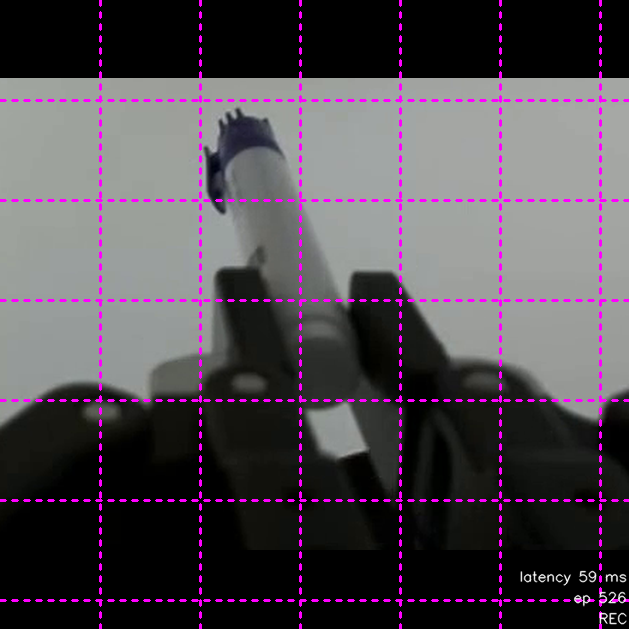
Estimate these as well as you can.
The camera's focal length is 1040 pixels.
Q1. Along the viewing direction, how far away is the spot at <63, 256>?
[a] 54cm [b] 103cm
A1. [a] 54cm

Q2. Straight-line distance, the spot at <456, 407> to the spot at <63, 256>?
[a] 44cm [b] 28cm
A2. [a] 44cm

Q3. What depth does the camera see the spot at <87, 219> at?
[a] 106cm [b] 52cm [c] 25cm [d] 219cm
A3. [b] 52cm

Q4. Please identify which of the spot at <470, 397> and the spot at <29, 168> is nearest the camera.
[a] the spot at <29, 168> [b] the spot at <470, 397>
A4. [b] the spot at <470, 397>

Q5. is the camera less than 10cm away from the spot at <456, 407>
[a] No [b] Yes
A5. [a] No

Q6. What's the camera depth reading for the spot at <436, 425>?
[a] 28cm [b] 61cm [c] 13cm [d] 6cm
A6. [c] 13cm

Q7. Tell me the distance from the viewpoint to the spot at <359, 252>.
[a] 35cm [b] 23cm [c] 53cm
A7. [c] 53cm

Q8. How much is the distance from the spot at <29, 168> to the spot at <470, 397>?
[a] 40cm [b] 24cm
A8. [a] 40cm

